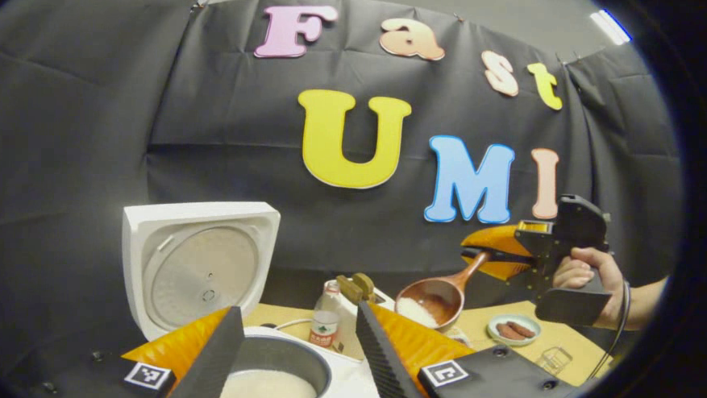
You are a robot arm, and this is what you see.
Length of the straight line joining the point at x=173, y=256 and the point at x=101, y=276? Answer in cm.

Around 53.6 centimeters.

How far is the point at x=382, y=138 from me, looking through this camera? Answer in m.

Maybe 0.814 meters.

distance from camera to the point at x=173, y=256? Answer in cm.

I'd estimate 24.8 centimeters.

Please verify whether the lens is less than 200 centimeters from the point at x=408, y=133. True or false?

True

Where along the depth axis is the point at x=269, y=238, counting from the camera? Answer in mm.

Depth: 426 millimeters.

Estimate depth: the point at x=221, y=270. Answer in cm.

Somewhere near 34.2 centimeters.

